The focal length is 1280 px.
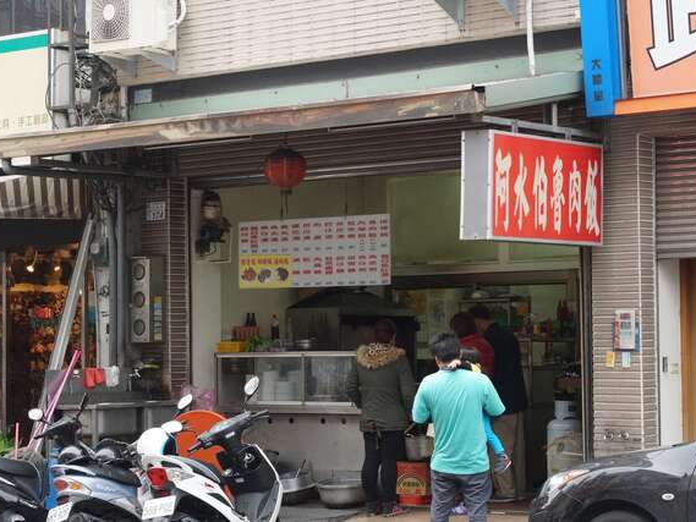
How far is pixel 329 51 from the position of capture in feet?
39.2

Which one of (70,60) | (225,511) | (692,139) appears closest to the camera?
(225,511)

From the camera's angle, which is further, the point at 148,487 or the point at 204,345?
the point at 204,345

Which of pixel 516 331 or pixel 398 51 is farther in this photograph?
pixel 516 331

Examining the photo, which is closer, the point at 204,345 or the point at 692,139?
the point at 692,139

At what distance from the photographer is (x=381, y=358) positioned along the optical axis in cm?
1165

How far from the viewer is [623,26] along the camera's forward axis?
10.3m

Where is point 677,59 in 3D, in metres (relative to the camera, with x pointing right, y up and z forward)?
(2.60, 1.60, 10.10)

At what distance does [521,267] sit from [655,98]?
4.37 metres

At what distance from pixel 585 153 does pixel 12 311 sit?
7.81 meters

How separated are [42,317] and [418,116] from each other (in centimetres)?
741

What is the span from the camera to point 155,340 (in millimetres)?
13022

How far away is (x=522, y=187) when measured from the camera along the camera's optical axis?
9819 millimetres

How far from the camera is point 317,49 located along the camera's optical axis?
12002mm

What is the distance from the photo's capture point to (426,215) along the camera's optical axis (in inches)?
581

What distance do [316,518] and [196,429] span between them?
1502mm

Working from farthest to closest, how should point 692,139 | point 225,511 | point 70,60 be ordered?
point 70,60 > point 692,139 > point 225,511

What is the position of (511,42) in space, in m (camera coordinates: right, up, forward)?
(1.43, 1.91, 11.12)

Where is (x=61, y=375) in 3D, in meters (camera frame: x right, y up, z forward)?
(-2.67, -1.07, 11.96)

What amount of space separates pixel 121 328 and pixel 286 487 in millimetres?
2368

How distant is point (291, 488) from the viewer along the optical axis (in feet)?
40.7

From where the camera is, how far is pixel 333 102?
9978 mm

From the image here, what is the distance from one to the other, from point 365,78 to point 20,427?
616 cm
